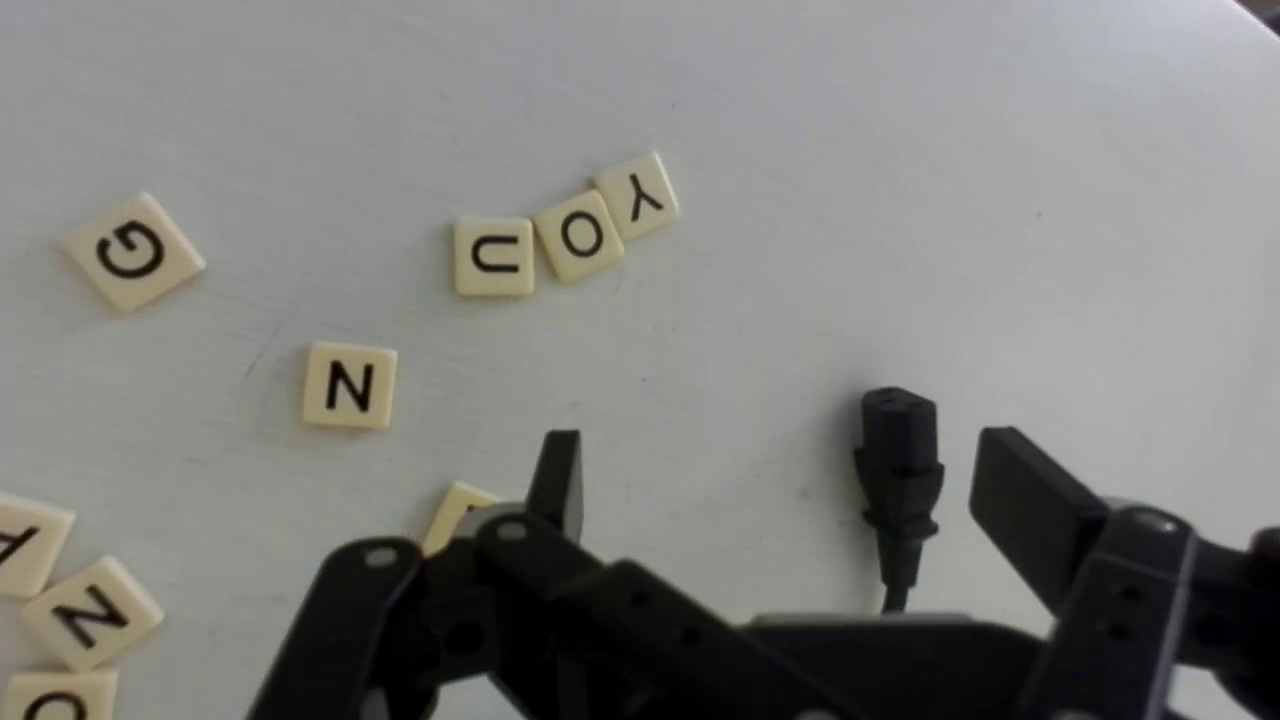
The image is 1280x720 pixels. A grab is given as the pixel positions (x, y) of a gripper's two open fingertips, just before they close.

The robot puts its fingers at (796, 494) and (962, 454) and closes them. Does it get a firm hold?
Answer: Yes

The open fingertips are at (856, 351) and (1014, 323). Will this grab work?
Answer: No

